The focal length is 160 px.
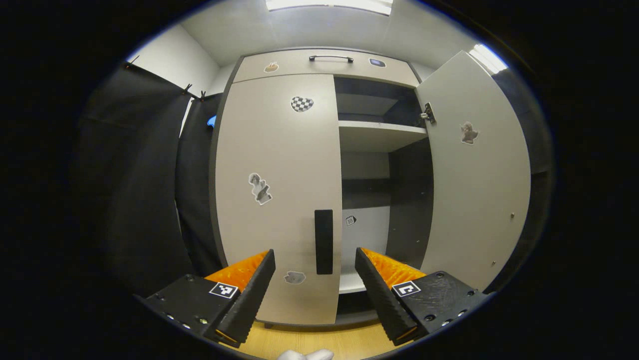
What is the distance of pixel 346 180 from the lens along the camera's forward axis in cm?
48.3

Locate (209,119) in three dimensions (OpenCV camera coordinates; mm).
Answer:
(-542, -355, 604)

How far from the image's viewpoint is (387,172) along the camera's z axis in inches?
19.62

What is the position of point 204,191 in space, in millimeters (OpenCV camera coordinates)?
(-516, 50, 588)

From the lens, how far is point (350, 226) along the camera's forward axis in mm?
481

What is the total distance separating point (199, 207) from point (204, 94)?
2.327 ft

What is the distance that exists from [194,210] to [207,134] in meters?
0.415

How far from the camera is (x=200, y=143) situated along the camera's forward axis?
0.596m

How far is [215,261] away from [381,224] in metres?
0.772

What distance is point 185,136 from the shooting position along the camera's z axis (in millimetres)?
570

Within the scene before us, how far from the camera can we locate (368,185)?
1.611 feet

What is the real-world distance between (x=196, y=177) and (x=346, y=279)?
74.4 centimetres

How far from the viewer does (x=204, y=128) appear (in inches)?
23.69

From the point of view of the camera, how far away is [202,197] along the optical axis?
1.918 feet

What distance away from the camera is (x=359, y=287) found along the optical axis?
0.884 ft

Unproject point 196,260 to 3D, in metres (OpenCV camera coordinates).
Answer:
(-0.629, 0.459, 0.547)

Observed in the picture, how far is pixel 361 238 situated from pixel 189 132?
0.946 meters

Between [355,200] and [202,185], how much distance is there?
0.654m
